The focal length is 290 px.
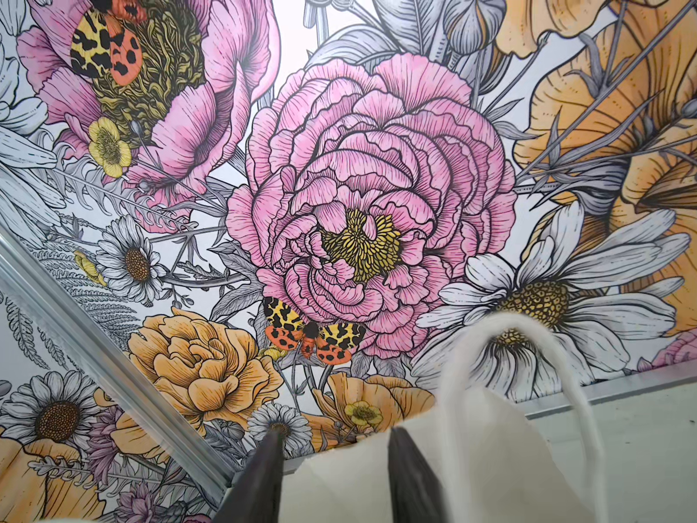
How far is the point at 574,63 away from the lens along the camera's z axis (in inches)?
11.39

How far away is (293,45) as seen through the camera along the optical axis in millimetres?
307

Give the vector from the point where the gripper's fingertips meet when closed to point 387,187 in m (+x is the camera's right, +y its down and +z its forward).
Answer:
(0.050, -0.134, 0.255)

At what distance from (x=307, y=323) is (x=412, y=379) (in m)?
0.181

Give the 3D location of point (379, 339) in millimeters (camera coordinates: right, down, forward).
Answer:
(43, 109, 425)

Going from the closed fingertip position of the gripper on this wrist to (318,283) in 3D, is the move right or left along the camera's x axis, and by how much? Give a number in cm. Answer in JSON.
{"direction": "left", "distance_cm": 3.7}

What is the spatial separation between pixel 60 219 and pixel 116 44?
24.6cm

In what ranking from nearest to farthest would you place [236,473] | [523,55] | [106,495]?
[523,55] → [106,495] → [236,473]

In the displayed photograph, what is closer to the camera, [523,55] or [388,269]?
[523,55]

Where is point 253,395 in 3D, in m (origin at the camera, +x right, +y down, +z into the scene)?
(-0.170, 0.223, 0.501)

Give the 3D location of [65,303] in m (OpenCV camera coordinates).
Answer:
(-0.463, 0.063, 0.453)

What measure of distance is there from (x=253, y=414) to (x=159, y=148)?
17.00 inches

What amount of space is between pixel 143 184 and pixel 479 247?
43.4 centimetres

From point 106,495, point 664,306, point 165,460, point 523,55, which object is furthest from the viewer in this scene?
point 165,460

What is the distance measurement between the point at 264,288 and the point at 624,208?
0.433 m

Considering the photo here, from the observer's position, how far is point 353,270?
39.0 cm

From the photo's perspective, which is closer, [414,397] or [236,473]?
[414,397]

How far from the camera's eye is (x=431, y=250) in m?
0.369

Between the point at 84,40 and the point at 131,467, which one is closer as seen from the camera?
the point at 84,40

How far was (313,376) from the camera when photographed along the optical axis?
1.540ft

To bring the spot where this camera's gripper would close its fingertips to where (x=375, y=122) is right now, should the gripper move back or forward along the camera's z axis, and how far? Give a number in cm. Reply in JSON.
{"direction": "forward", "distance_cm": 23.3}

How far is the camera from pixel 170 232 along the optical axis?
1.308 feet

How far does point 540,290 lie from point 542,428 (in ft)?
0.561

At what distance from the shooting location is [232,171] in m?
0.359

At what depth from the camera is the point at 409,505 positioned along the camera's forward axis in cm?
6.3

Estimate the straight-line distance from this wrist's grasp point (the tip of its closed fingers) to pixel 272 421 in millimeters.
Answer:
505

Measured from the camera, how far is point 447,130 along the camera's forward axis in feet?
1.048
